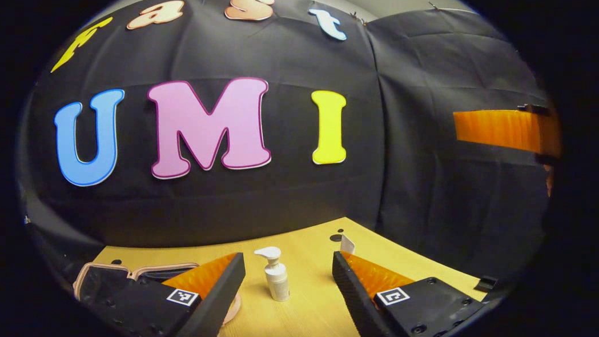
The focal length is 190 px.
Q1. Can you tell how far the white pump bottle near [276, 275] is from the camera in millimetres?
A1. 304

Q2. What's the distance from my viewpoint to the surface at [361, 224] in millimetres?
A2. 855

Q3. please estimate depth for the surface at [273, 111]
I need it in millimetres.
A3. 548

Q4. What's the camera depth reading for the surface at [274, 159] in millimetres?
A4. 573

